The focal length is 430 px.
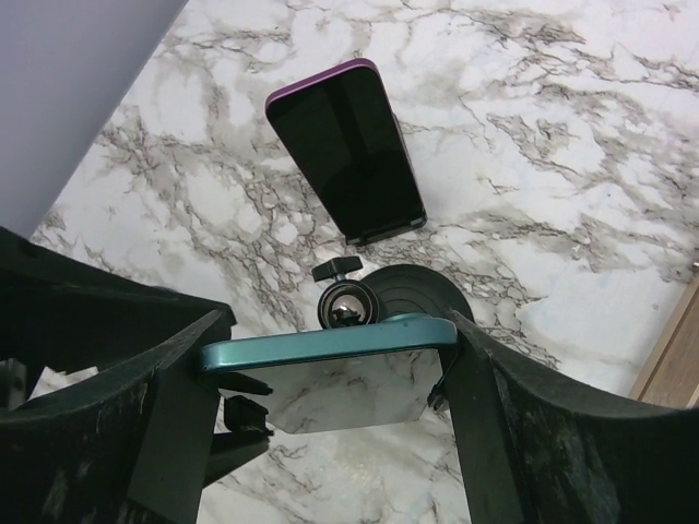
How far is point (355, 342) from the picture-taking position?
0.105m

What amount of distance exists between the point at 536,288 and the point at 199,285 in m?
0.306

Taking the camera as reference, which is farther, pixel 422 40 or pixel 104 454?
pixel 422 40

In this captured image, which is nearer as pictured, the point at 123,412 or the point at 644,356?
the point at 123,412

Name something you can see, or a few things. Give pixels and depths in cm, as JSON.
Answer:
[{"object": "purple phone", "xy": [344, 147], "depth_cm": 28.2}, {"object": "teal phone", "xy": [328, 352], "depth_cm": 10.5}]

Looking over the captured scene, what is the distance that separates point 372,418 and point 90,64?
1.798 ft

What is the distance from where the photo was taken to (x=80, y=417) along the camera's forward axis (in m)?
0.068

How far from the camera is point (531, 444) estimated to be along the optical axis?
7.2 cm

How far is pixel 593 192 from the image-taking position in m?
0.333

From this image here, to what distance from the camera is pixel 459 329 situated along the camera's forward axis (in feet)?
0.396

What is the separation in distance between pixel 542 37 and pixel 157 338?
39.2 centimetres

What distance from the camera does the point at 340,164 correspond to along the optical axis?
0.962 feet

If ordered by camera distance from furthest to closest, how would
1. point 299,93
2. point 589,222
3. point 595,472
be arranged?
point 589,222 > point 299,93 > point 595,472

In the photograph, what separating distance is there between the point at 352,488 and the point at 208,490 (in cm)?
13.2

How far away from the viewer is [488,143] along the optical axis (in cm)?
36.7

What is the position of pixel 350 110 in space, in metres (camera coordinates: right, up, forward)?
(-0.001, 0.093, 0.258)

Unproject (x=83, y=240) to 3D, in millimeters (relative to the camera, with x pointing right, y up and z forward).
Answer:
(-303, 27, 479)

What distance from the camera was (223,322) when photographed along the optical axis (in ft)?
0.460
